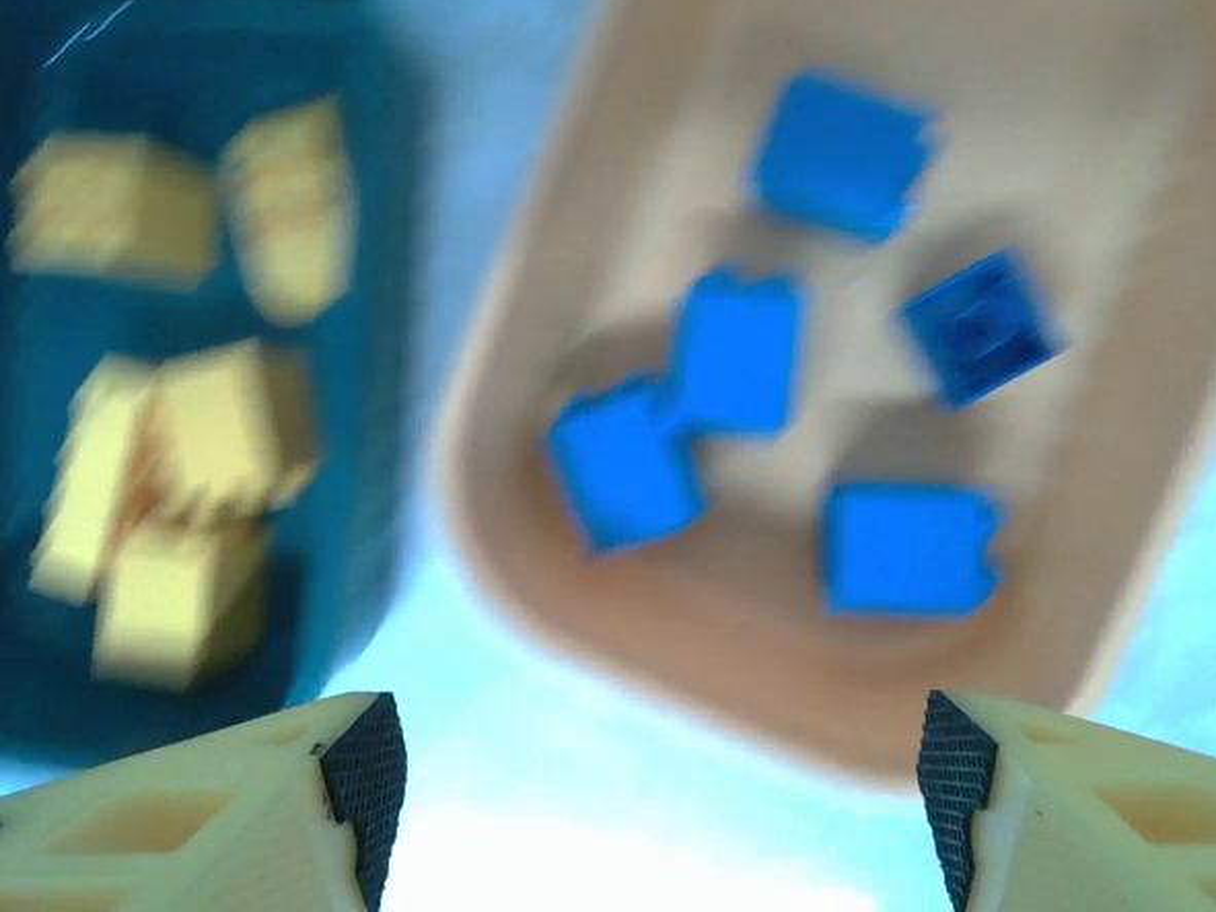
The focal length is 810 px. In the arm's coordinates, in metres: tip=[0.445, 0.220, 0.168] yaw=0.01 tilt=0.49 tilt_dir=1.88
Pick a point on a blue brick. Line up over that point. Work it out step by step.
Blue brick: at (980, 330)
Where the gripper would land: (736, 552)
Offset right in the picture ~ 0.067 m
Offset up in the picture ~ 0.063 m
Picture right, in the arm's axes = (cos(yaw), sin(yaw)) = (cos(0.01), sin(0.01)) = (1.000, 0.010)
Picture up, in the arm's axes = (-sin(yaw), cos(yaw)) = (-0.010, 1.000)
Move = offset right * picture right + offset up * picture up = 0.067 * (1.000, 0.010) + 0.063 * (-0.010, 1.000) = (0.066, 0.064) m
Target = tip + move = (0.445, 0.220) + (0.066, 0.064) = (0.511, 0.284) m
Distance to move = sqrt(0.066**2 + 0.064**2) = 0.092 m
Lined up already (within 0.02 m)? 0.092 >= 0.02, so no
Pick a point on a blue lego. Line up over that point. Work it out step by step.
Blue lego: at (844, 159)
Where the gripper would land: (736, 552)
Offset right in the picture ~ 0.030 m
Offset up in the picture ~ 0.107 m
Picture right, in the arm's axes = (cos(yaw), sin(yaw)) = (cos(0.01), sin(0.01)) = (1.000, 0.010)
Picture up, in the arm's axes = (-sin(yaw), cos(yaw)) = (-0.010, 1.000)
Move = offset right * picture right + offset up * picture up = 0.030 * (1.000, 0.010) + 0.107 * (-0.010, 1.000) = (0.029, 0.107) m
Target = tip + move = (0.445, 0.220) + (0.029, 0.107) = (0.474, 0.327) m
Distance to move = sqrt(0.029**2 + 0.107**2) = 0.111 m
Lined up already (within 0.02 m)? 0.111 >= 0.02, so no
